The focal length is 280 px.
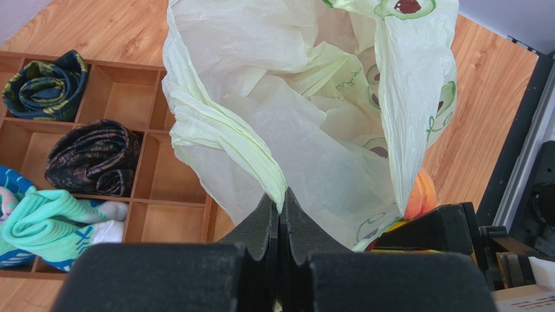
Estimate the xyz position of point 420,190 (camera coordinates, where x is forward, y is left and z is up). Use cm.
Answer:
(30.1, -14.9, -3.4)

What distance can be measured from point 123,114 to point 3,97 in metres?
0.122

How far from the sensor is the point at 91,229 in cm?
28.2

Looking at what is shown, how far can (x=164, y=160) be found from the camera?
375mm

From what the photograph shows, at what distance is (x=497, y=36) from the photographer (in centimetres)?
47.0

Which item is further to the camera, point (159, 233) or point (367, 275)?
point (159, 233)

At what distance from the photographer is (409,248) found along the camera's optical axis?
182mm

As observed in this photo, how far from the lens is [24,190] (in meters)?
0.289

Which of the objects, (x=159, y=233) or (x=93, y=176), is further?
(x=159, y=233)

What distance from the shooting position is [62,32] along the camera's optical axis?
1.364 feet

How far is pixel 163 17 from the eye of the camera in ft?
1.427

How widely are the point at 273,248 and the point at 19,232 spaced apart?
300mm

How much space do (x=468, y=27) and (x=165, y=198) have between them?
0.551 m

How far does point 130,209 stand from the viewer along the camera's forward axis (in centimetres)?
31.3

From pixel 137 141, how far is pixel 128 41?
0.641ft

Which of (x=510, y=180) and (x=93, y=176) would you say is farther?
(x=510, y=180)

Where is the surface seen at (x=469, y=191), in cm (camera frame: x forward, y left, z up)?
(39.8, -26.9, -4.7)
